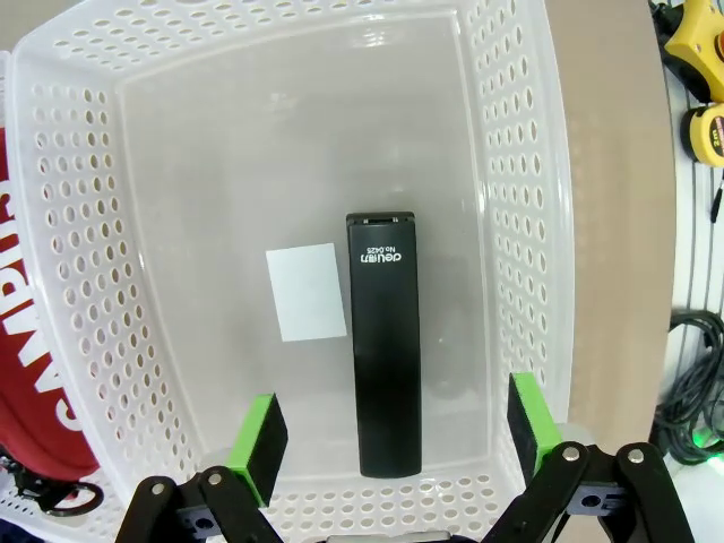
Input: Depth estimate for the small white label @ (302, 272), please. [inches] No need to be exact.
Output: ~8 in
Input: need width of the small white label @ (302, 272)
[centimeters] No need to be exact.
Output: ~4 cm
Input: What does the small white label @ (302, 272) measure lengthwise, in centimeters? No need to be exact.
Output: ~5 cm
